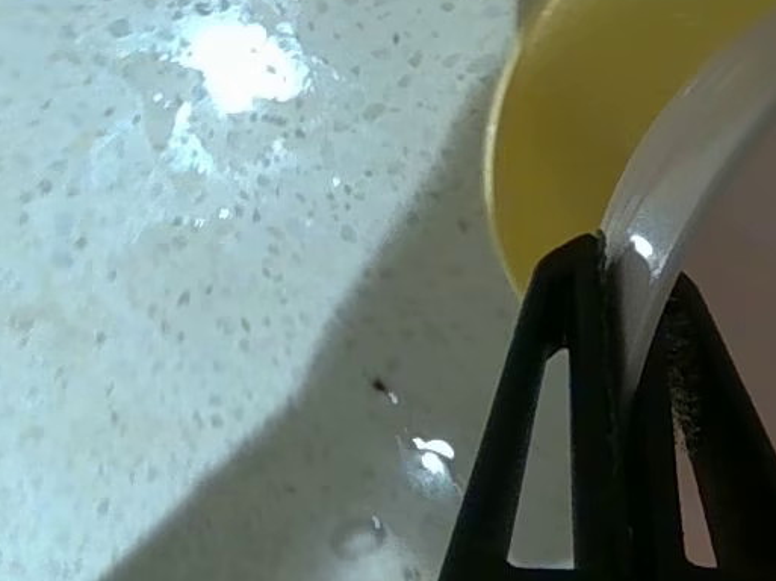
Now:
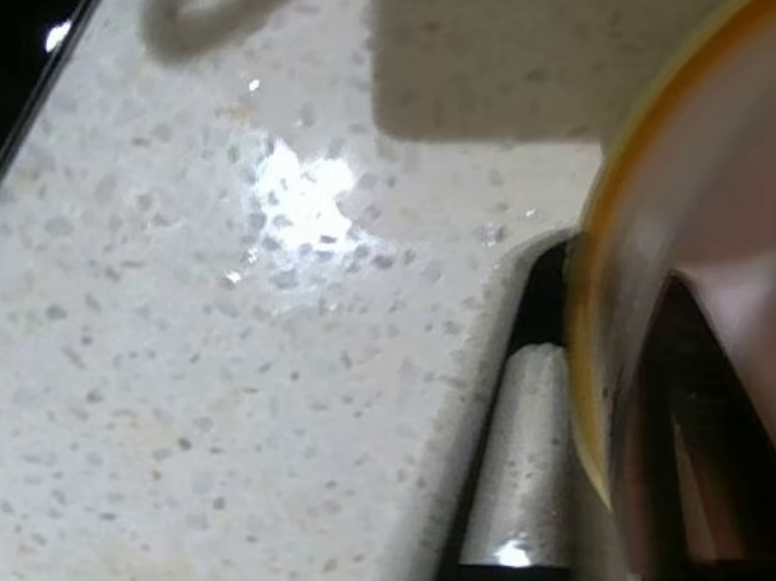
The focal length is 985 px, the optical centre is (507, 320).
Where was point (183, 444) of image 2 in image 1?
[44, 186]
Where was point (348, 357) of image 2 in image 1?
[181, 100]
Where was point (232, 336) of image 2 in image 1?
[77, 83]
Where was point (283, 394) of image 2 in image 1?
[127, 136]
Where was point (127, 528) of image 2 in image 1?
[1, 269]
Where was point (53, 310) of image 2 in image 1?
out of view
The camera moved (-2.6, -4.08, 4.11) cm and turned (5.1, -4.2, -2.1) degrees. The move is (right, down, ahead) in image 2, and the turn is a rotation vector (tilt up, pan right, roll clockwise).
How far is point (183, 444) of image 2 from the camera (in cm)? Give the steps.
In image 1: (44, 186)
Lens distortion: small
Corrected for the turn = (44, 186) rotated by (-5.1, 4.2, 2.1) degrees = (136, 262)
Shift in y = 262 - 444 = -182 px
Pixels from centre = 262 - 320 = -58 px
Depth = (focal length * move down - pixels from centre * move ahead) / shift = (985 * (-4.08) - (-58) * 4.11) / (-182) = (-4018.8 - (-238.38)) / (-182) = -3780.42 / (-182) = 20.8 cm
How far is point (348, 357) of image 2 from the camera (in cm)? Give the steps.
In image 1: (181, 100)
Lens distortion: small
Corrected for the turn = (181, 100) rotated by (-5.1, 4.2, 2.1) degrees = (270, 184)
Shift in y = 184 - 357 = -173 px
Pixels from centre = 184 - 320 = -136 px
Depth = (focal length * move down - pixels from centre * move ahead) / shift = (985 * (-4.08) - (-136) * 4.11) / (-173) = (-4018.8 - (-558.96)) / (-173) = -3459.84 / (-173) = 20.0 cm
